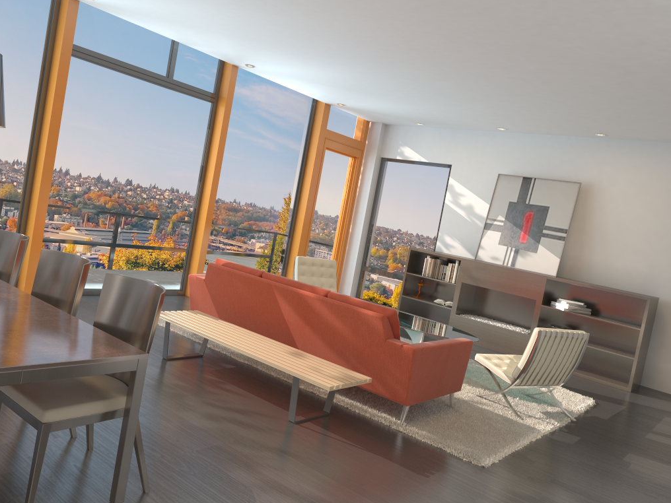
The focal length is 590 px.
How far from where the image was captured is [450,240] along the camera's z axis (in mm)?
9352

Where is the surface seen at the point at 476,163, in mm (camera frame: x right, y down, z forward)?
(2207, -1380, 9153)

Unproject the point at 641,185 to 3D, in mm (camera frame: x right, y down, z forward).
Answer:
(4032, -875, 7707)

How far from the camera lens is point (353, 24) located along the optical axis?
516cm

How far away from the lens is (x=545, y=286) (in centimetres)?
773

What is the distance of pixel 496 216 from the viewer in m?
8.65

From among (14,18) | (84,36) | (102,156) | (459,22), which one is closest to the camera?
(459,22)

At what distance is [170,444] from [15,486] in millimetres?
870

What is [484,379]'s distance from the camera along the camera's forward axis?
6102 mm

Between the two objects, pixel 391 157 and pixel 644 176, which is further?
pixel 391 157

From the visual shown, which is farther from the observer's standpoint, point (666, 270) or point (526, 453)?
point (666, 270)

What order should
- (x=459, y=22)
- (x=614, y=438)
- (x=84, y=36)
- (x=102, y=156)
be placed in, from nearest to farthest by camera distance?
1. (x=459, y=22)
2. (x=614, y=438)
3. (x=84, y=36)
4. (x=102, y=156)

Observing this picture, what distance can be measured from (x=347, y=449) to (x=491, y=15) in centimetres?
329

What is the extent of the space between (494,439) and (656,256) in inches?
179

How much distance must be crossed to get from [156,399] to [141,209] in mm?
3772

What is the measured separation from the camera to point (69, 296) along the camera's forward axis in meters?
3.37

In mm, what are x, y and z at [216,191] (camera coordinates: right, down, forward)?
(-1596, -805, 7878)

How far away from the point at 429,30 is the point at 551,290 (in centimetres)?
438

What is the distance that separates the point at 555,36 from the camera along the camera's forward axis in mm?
4573

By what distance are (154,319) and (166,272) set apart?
5.20m

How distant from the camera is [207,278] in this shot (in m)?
5.55

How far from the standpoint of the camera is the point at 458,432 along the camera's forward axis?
14.4 feet

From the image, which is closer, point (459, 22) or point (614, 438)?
point (459, 22)
